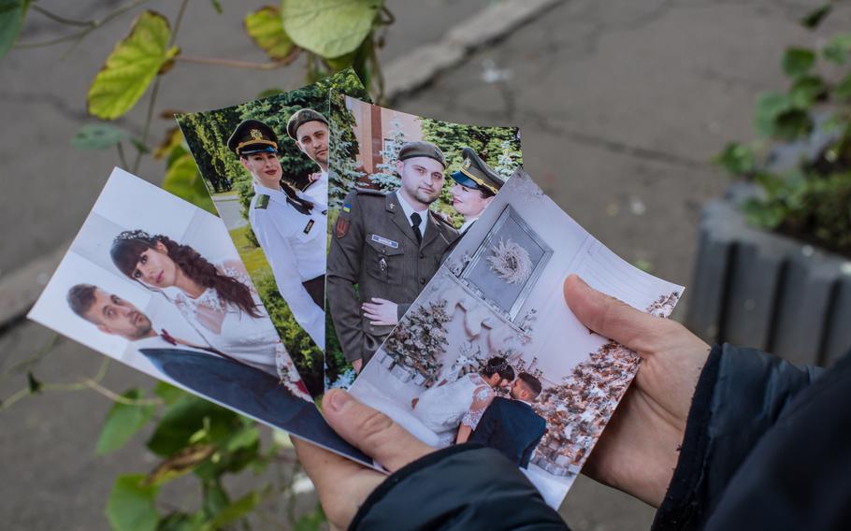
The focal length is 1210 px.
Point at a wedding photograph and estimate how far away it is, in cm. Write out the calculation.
Pixel: (178, 308)
Edges: (82, 227), (368, 463)
Apparent size = √((368 − 82)² + (463 − 227)²) = 371 px
Physical size ≈ 15.1 cm
Depth = focal length × physical size / apparent size = 1210 × 15.1 / 371 = 49.2 cm
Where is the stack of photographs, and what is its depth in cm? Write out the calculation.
Pixel: (356, 280)
Edges: (85, 224), (665, 313)
Apparent size = √((665 − 85)² + (313 − 224)²) = 587 px
Physical size ≈ 24.8 cm
Depth = focal length × physical size / apparent size = 1210 × 24.8 / 587 = 51.1 cm
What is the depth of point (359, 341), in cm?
50.9
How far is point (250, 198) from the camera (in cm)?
50.2
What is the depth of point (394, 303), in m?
0.510
